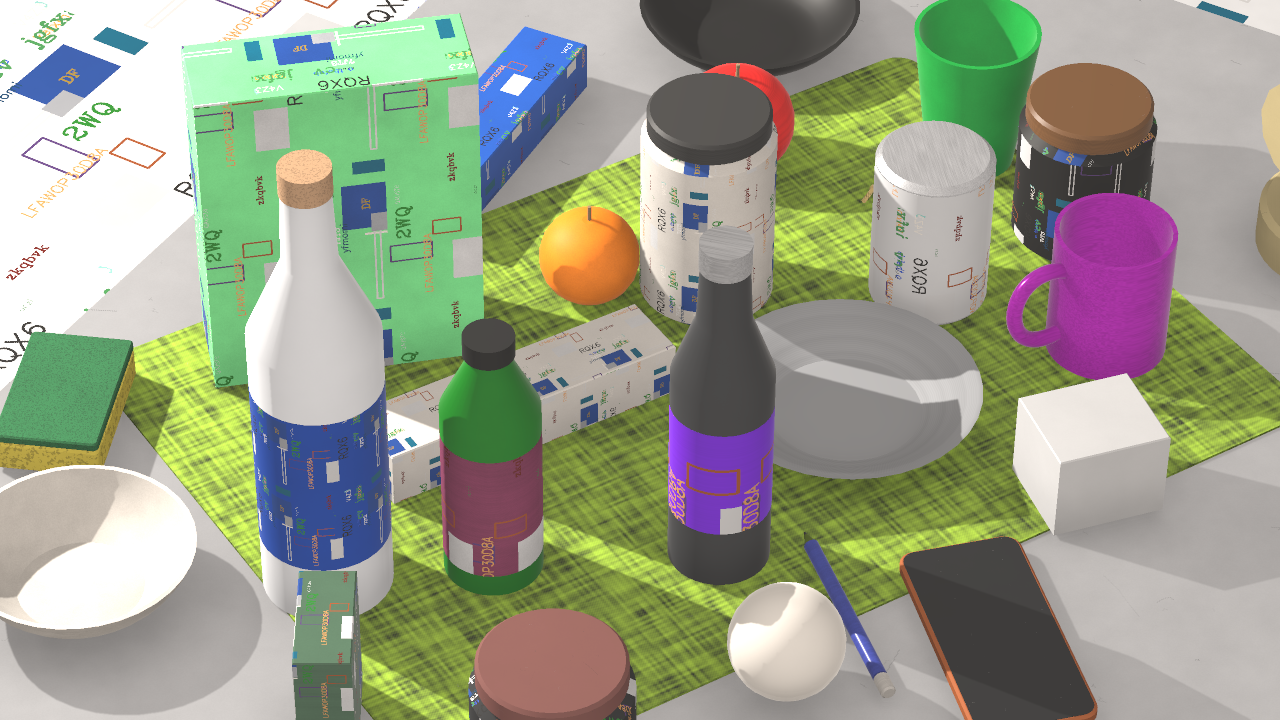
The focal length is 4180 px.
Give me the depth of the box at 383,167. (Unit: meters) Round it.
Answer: 2.5 m from the camera.
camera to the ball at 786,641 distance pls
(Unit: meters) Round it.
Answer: The ball at 786,641 sits about 2.3 m away.
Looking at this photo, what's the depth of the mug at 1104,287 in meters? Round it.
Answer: It's about 2.5 m away.
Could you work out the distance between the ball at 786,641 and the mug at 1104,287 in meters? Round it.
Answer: Close to 0.3 m.
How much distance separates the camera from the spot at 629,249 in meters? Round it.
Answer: The spot at 629,249 sits about 2.6 m away.
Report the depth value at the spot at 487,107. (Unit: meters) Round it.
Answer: Looks like 2.7 m.
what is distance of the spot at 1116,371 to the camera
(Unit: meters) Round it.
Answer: Looks like 2.6 m.
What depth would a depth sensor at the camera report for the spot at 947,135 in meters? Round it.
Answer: 2.6 m or so.
